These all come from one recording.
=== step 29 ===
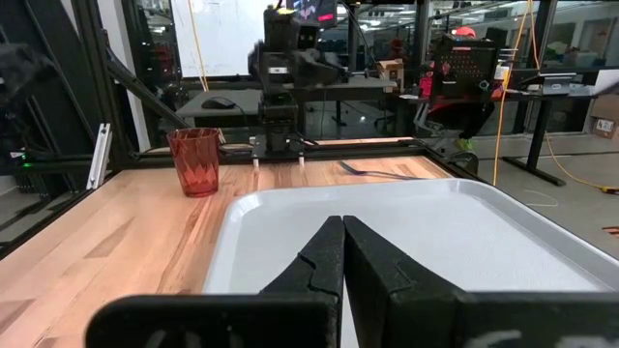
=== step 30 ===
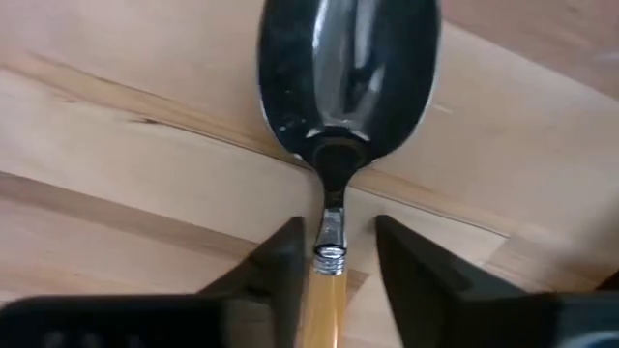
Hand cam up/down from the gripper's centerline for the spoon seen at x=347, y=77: Up
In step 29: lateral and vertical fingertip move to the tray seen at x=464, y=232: Right: 206 millimeters, down: 178 millimeters
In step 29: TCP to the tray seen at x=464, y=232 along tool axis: 296 millimeters
